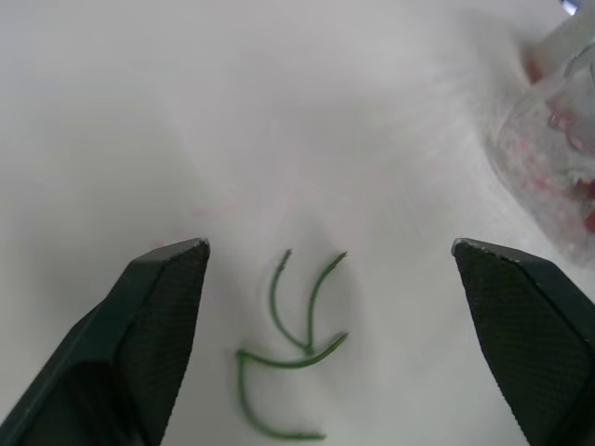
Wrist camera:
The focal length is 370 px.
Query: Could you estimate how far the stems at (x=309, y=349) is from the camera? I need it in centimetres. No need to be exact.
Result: Depth: 14 cm.
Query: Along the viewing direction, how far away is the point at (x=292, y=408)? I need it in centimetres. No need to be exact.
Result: It's 13 cm away.
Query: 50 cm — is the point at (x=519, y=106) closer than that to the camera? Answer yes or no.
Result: yes
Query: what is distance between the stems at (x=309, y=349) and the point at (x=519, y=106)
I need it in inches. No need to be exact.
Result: ~12 in
